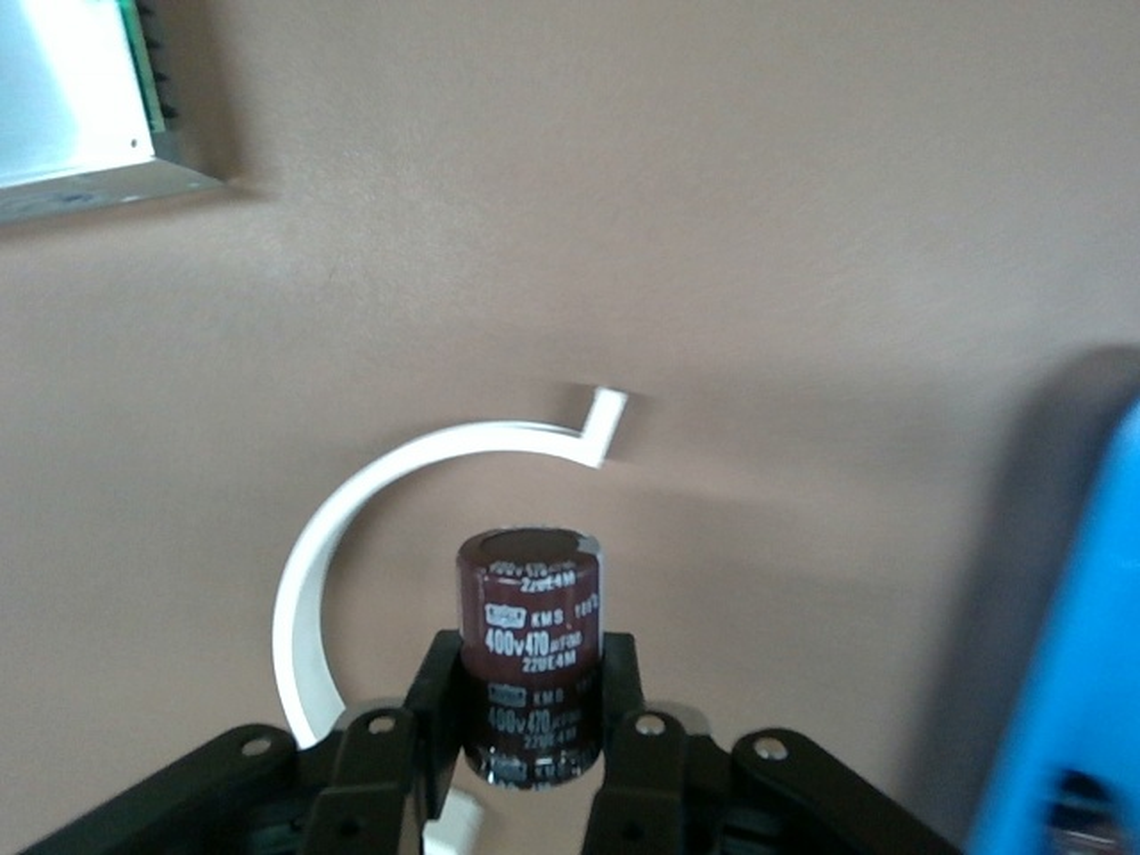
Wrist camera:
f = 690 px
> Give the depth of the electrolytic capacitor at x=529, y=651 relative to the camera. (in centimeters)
about 12.9cm
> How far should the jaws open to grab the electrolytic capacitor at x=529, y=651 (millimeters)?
about 28mm
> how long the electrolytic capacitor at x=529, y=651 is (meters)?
about 0.051m
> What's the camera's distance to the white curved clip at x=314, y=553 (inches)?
about 9.1in
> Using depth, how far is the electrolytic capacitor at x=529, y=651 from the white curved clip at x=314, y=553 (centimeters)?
about 12.9cm
